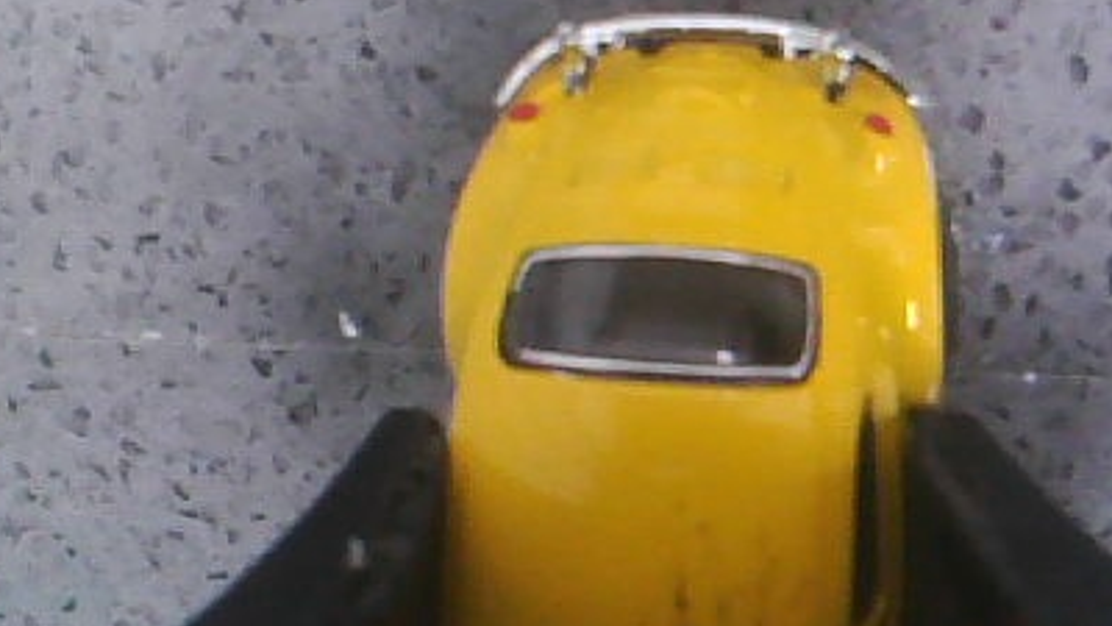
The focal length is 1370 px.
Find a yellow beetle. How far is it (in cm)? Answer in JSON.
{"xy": [693, 293], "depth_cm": 9.9}
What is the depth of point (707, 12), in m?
0.136
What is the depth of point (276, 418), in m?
0.156
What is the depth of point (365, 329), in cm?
15.1
